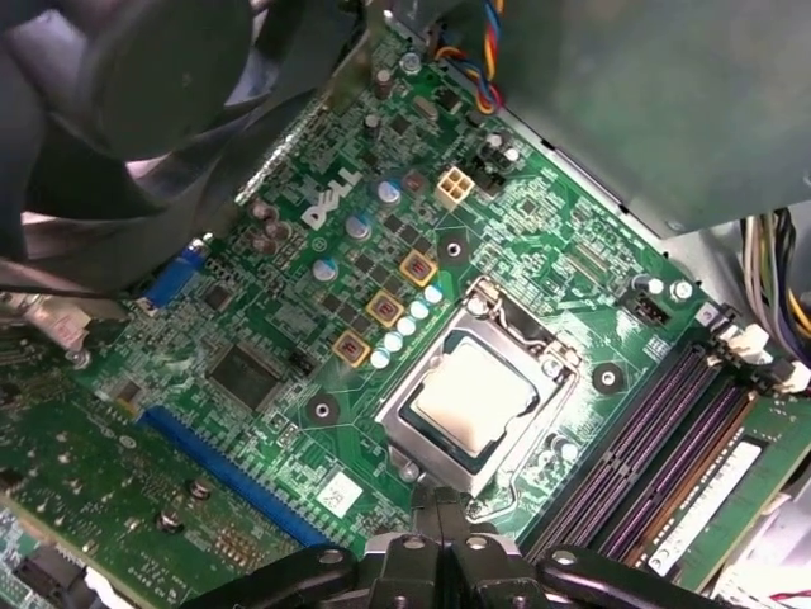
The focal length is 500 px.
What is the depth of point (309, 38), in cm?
12.1
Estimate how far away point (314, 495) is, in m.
0.18
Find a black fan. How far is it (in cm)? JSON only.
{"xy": [145, 107], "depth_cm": 8.2}
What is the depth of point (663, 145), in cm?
15.3
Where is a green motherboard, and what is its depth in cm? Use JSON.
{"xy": [276, 354], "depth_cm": 18.1}
